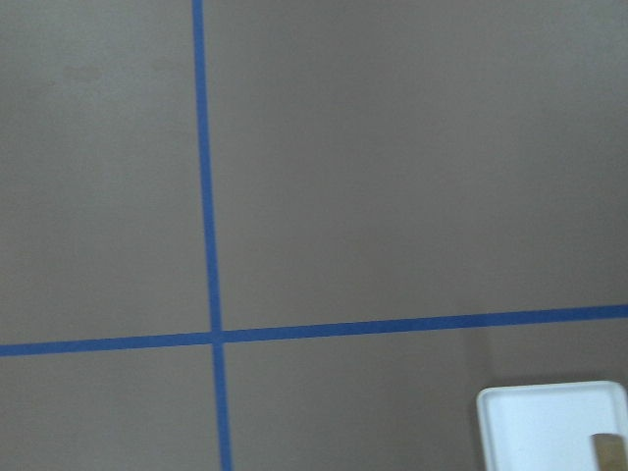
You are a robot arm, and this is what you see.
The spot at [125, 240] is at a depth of 16 in.
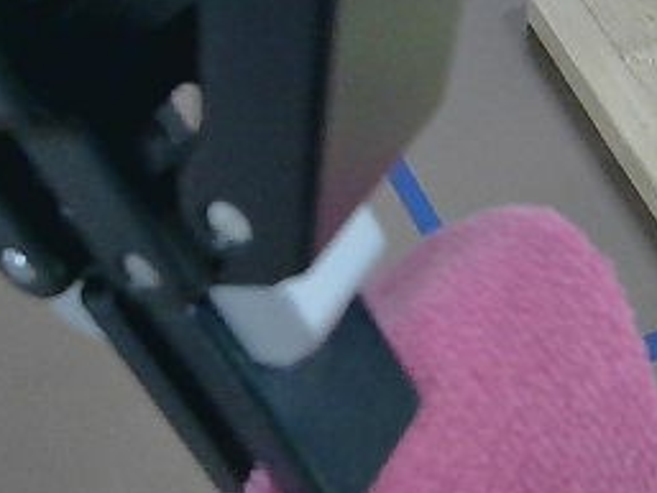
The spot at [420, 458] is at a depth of 6 in.
